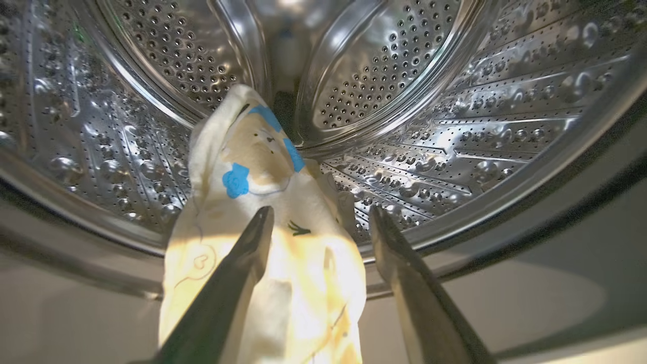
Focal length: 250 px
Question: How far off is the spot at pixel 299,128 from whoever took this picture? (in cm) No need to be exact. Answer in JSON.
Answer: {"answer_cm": 41}

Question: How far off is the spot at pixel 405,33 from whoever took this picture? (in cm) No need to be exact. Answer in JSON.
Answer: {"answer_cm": 31}

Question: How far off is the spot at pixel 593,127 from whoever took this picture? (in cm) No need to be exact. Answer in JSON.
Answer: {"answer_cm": 11}

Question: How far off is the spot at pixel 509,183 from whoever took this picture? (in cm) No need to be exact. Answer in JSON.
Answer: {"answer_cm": 15}

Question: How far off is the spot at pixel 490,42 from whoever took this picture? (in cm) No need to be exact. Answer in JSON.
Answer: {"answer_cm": 27}

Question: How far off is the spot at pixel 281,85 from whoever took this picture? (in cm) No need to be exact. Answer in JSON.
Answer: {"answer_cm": 36}

